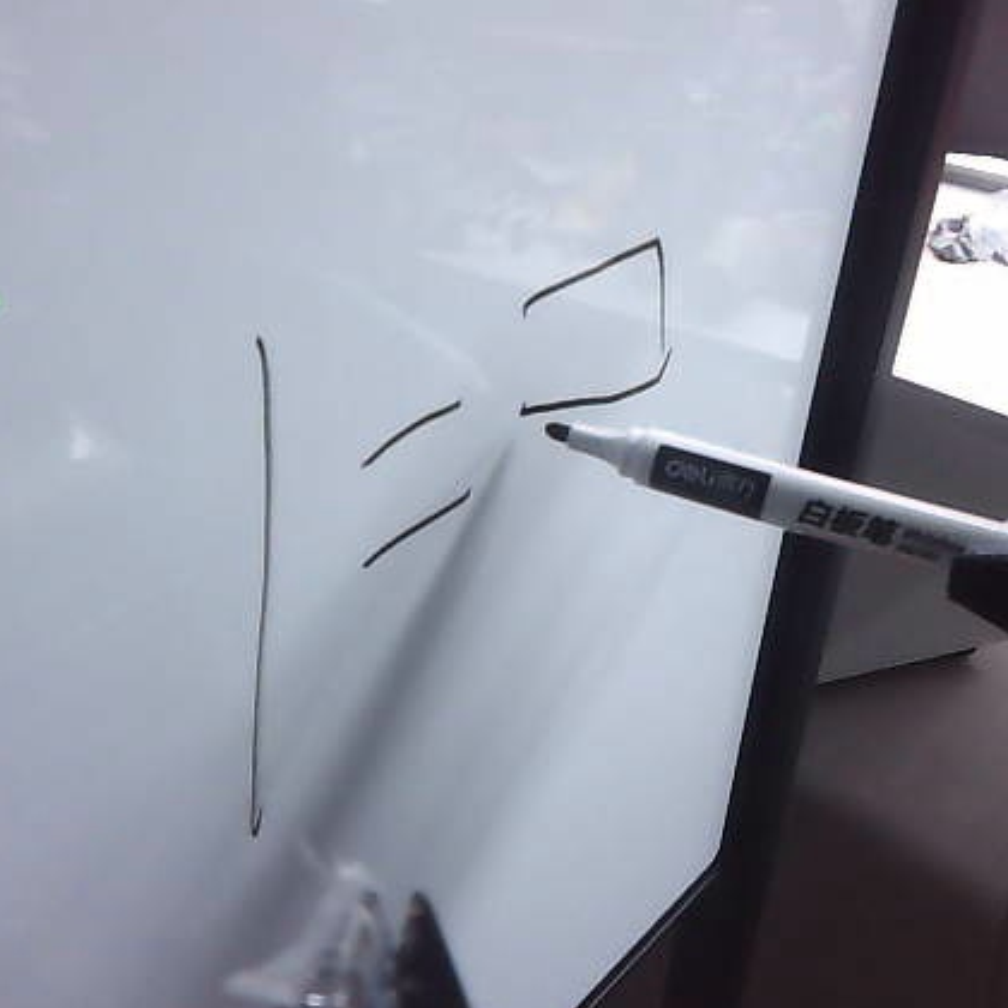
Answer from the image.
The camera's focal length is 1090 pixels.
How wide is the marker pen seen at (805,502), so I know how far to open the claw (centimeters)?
1.4 cm
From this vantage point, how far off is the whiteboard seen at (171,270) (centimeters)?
19.3 cm
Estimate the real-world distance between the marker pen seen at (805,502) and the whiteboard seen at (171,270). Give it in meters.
0.154 m
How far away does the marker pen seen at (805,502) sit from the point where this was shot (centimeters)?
26.1 cm
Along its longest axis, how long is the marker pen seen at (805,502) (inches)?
4.4 in
